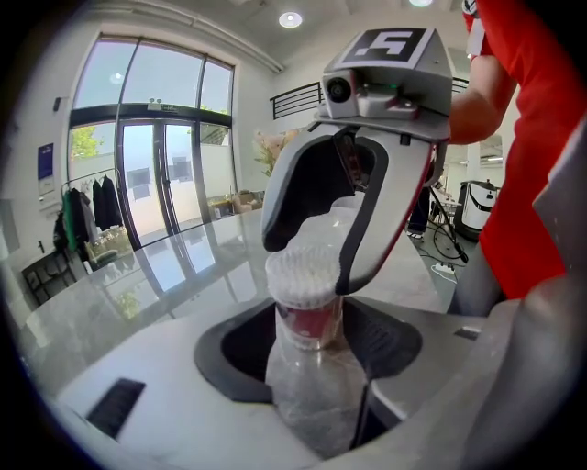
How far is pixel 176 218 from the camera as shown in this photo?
2.417m

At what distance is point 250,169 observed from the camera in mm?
3514

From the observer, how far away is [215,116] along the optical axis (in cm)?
249.4

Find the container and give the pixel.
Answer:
(308,307)

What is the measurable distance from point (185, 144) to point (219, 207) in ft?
5.391

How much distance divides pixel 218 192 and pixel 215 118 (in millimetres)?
1860

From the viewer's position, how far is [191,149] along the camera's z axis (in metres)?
2.354

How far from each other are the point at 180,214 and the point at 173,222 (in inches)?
8.91

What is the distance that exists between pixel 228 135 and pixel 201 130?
0.757 metres

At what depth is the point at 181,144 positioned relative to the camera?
2.144m

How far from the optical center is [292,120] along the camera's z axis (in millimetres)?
3368

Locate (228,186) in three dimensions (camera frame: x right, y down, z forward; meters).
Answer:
(-1.788, -1.204, 3.328)

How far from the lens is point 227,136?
2.975 m

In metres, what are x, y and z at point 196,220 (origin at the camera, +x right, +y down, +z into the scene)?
(-2.328, -0.277, 2.809)

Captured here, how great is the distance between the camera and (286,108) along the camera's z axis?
3410 mm
